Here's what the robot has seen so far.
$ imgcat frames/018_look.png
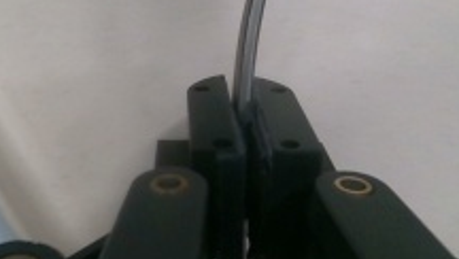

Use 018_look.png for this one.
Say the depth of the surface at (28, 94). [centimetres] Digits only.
10.9
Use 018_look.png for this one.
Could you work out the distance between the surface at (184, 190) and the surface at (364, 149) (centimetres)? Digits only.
6.9
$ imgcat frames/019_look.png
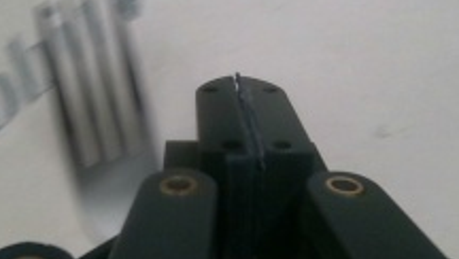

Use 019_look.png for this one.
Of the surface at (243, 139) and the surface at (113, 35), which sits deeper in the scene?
surface at (113, 35)
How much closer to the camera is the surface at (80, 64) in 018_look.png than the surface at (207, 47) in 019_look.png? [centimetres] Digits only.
2.3
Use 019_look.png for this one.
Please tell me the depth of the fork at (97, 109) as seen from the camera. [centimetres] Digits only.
12.3
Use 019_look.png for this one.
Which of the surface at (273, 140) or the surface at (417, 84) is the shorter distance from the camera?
surface at (273, 140)
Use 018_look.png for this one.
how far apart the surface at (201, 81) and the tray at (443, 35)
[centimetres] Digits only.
7.1
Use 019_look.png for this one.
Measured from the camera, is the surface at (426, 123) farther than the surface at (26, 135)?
Yes.
